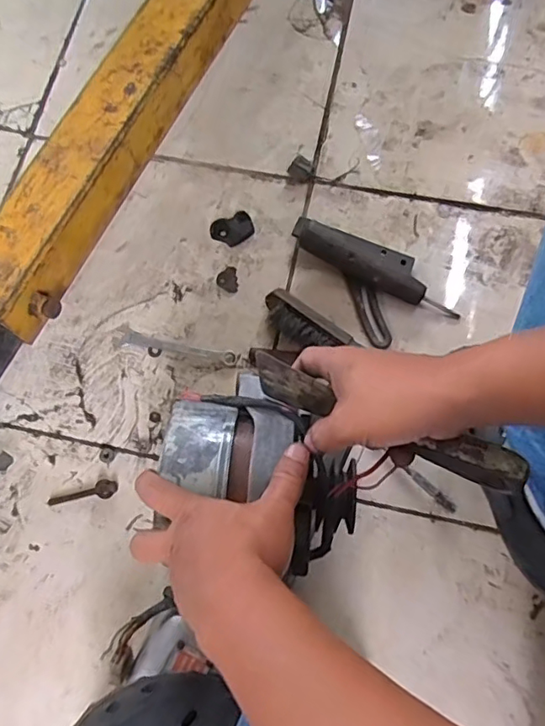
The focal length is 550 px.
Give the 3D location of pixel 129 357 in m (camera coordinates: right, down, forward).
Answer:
(-0.176, -0.007, 0.673)

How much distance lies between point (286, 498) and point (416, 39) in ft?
2.40

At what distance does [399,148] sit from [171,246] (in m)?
0.34

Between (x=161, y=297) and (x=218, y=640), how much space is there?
0.49 m

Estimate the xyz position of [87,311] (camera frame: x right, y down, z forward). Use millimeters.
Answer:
(-234, -66, 694)

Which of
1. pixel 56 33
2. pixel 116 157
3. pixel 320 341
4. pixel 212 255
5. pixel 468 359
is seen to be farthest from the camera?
pixel 56 33

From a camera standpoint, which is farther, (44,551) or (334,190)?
(334,190)

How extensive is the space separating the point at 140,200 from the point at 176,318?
0.595 ft

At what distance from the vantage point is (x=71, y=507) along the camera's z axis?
62.2 centimetres

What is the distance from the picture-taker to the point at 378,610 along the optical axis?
0.59m

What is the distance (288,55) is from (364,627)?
76.8cm

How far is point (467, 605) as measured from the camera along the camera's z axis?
0.58 meters

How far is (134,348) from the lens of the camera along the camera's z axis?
67.6 centimetres

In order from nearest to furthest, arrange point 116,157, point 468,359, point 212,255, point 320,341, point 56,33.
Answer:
point 468,359 → point 116,157 → point 320,341 → point 212,255 → point 56,33

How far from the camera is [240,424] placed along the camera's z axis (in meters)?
0.44

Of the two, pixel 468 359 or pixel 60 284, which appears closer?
pixel 468 359

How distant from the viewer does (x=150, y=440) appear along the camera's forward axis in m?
0.65

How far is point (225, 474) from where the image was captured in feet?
1.35

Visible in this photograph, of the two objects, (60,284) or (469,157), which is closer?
(60,284)

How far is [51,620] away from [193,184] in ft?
1.84

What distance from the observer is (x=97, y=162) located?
21.97 inches

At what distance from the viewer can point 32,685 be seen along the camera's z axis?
22.45 inches

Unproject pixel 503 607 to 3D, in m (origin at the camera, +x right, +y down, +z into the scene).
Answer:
(0.246, 0.260, 0.583)
